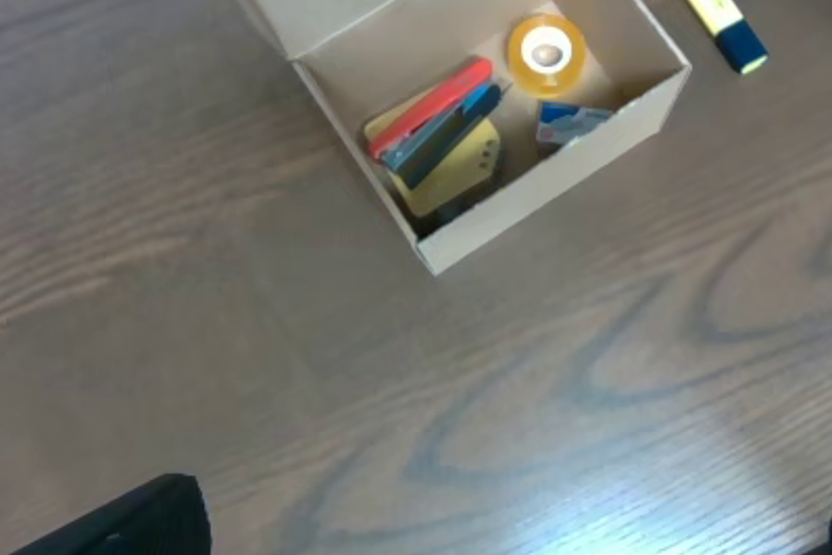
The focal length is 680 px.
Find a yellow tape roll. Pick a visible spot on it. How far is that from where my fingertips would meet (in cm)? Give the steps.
Where the fingertips would meet: pixel (504, 513), depth ≈ 9.5 cm
Yellow tape roll: pixel (545, 44), depth ≈ 48.9 cm
Forward = object depth - fingertip depth = 48.9 - 9.5 = 39.4 cm
Right of the fingertips ≈ 2.5 cm
Down from the fingertips ≈ -19.9 cm
Total distance = sqrt(forward^2 + right^2 + down^2) = sqrt(39.4^2 + 2.5^2 + (-19.9)^2) = 44.2 cm
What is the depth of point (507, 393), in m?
0.46
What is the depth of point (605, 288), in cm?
46.8
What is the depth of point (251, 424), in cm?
45.4
